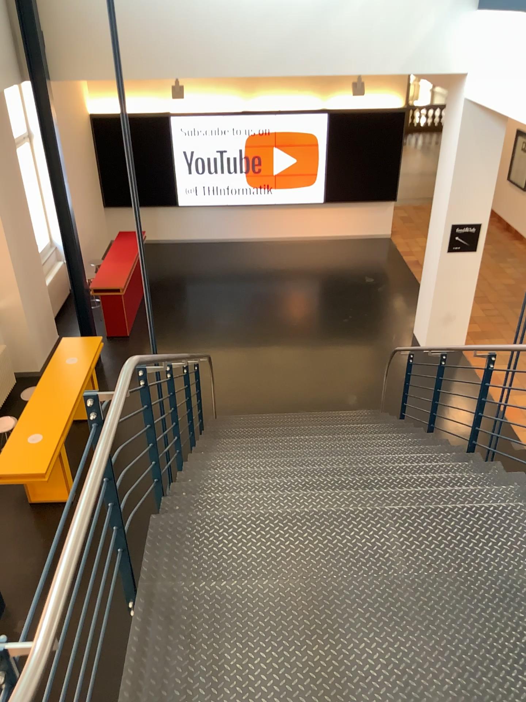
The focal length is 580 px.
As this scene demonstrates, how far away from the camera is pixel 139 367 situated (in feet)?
9.41

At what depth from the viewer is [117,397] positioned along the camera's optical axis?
1893 mm

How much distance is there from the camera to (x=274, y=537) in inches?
106

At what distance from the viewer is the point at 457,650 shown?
2209 millimetres

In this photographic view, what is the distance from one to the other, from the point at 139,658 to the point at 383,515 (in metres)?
1.30

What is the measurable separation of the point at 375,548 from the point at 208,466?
4.69 feet

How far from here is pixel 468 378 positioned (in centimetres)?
484

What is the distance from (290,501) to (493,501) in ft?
3.32

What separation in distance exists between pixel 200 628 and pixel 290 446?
218 centimetres

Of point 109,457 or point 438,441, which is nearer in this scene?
point 109,457

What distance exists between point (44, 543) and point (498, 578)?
1.87m

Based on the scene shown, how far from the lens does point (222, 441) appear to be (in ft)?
14.9

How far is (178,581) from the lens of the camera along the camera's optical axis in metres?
2.48

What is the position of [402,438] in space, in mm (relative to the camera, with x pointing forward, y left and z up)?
(4863, -1181, -799)

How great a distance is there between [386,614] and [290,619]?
0.39 metres

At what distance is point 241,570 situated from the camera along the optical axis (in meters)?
2.52

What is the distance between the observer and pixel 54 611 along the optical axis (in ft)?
4.30

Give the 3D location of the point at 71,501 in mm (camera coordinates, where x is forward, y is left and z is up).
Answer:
(1618, 532, -442)

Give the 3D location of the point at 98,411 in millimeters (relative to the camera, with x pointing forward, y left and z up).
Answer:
(1882, 530, -220)
